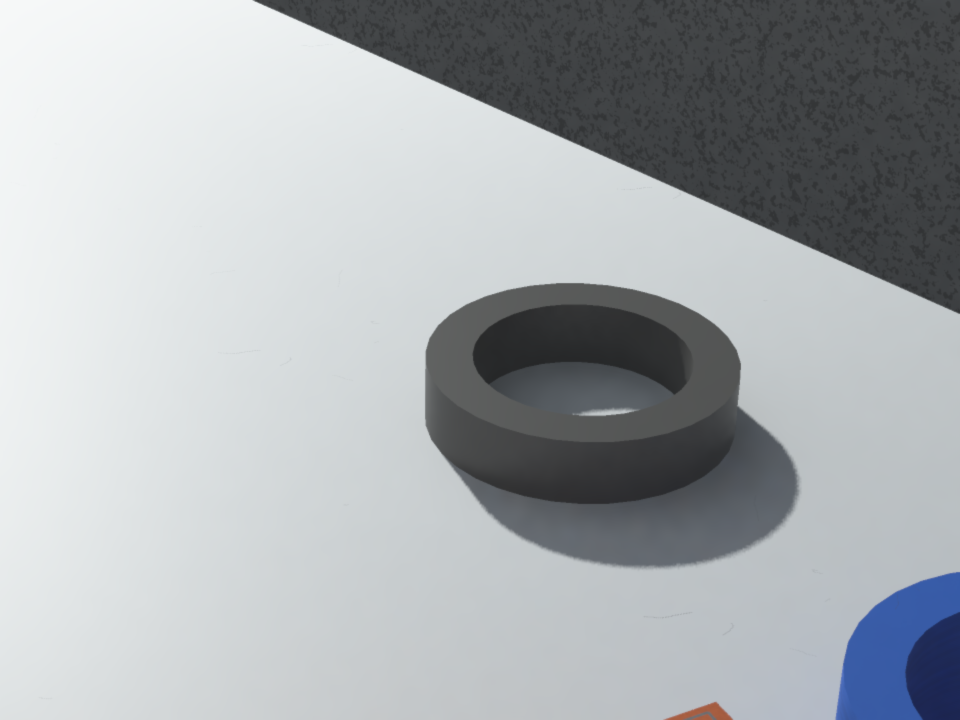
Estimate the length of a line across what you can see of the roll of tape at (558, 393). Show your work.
True span ~ 10.5 cm
Edge pixels: (425, 393), (738, 393)
Span in pixels = 738 - 425 = 313 px
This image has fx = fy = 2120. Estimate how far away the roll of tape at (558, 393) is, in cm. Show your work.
Distance = focal length * true span / span in pixels = 2120 * 10.5 / 313 = 71.1 cm
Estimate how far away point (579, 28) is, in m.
1.277
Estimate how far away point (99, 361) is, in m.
0.764
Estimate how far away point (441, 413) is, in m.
0.709
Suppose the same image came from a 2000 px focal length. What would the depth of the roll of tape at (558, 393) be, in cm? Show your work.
Distance = focal length * true span / span in pixels = 2000 * 10.5 / 313 = 67.1 cm
